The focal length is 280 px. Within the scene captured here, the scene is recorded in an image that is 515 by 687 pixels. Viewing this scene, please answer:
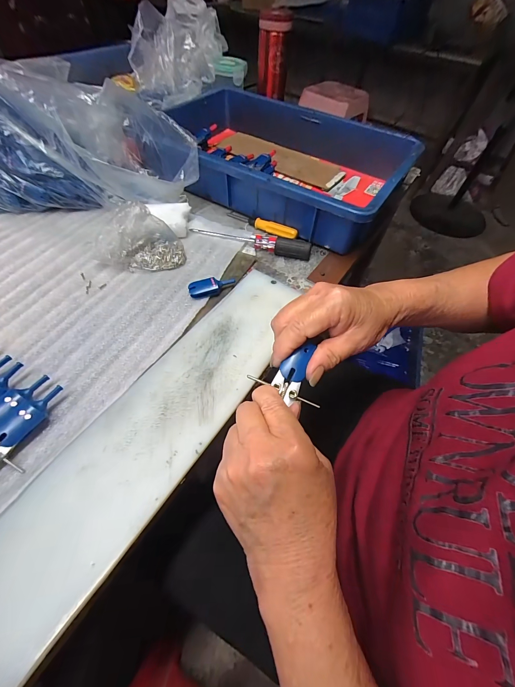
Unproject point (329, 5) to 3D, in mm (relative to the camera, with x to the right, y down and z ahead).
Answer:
(382, -1796, 1469)

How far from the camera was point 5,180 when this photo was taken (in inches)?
14.95

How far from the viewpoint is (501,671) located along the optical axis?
11.4cm

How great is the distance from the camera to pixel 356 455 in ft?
0.948

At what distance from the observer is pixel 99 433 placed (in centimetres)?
23.5

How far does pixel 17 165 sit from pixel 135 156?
0.161m

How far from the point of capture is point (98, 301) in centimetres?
32.6

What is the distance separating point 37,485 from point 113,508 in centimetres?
6.2

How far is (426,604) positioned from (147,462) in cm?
19.8

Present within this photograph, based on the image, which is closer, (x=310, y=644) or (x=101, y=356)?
(x=310, y=644)

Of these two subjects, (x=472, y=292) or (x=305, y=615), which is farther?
(x=472, y=292)

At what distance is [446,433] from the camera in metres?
0.182

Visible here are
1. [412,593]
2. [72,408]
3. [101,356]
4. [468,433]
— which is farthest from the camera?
[101,356]

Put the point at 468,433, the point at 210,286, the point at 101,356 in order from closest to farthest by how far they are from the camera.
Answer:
the point at 468,433 → the point at 101,356 → the point at 210,286

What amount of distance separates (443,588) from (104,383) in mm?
286

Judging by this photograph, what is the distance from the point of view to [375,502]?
22.6 centimetres

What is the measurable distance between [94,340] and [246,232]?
0.261 meters

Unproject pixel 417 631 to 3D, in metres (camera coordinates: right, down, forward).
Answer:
(0.084, 0.150, 0.144)

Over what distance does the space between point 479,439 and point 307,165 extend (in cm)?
55.1

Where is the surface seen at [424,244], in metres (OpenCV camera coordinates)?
(0.964, -0.569, 1.594)

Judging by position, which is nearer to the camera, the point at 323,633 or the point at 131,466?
the point at 323,633

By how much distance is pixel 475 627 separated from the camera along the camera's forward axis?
125mm

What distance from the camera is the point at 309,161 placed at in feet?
1.834
